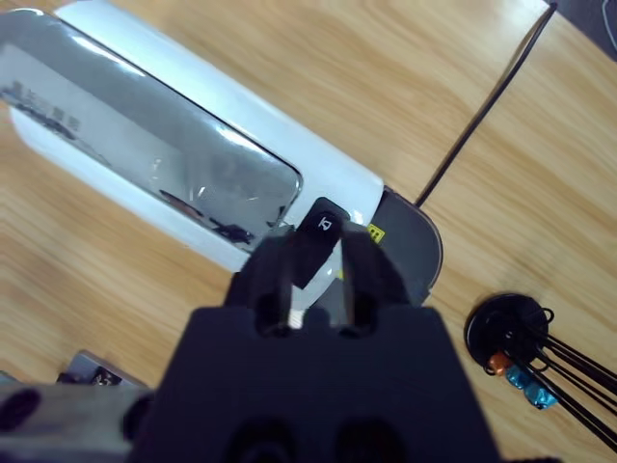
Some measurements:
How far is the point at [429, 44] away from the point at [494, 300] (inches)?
approx 12.7 in

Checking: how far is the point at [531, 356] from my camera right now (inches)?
13.8 in or so.

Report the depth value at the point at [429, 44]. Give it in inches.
The depth is 13.0 in.

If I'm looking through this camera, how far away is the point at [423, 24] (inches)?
Looks like 12.9 in.

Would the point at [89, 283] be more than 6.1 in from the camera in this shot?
yes

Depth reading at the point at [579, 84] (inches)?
13.3 in, roughly.

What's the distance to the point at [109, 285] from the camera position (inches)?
That's 14.7 in.

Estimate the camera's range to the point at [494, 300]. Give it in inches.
14.6 in from the camera.

